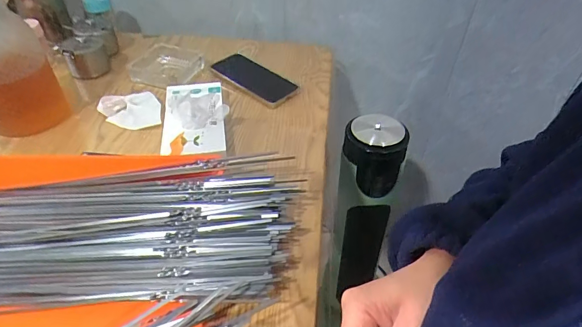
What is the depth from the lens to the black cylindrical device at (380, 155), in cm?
74.3
